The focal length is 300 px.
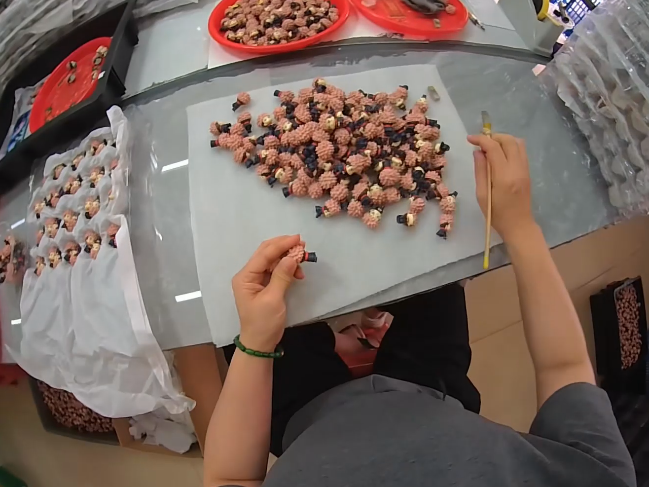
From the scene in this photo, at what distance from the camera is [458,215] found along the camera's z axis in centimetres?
36.2

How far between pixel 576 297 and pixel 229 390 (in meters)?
1.666

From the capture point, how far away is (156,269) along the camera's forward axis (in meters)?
0.355

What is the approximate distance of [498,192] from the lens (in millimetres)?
283

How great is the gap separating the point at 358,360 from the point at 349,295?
12.95 inches

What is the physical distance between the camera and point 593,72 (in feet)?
0.968

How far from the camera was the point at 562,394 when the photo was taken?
21.0 centimetres

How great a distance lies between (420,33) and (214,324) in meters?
0.592

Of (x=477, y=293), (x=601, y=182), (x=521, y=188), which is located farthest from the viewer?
(x=477, y=293)

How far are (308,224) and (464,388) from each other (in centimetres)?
39.0

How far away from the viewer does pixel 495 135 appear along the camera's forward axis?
0.284 m

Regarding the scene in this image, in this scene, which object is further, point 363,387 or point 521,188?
point 363,387

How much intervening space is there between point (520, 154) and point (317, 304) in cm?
28.8

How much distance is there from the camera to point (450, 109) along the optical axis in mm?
408

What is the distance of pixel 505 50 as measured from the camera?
0.464m

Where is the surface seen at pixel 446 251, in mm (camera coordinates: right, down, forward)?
(150, 10, 354)

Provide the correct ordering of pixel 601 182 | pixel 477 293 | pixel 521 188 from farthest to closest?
pixel 477 293 > pixel 601 182 > pixel 521 188

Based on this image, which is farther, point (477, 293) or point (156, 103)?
point (477, 293)

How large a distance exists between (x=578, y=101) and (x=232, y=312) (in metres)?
0.678

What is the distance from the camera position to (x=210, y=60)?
16.80 inches

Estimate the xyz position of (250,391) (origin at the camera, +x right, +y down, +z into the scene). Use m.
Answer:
(-0.082, 0.154, 0.287)

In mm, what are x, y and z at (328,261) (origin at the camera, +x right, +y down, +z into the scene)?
(4, 21, 359)
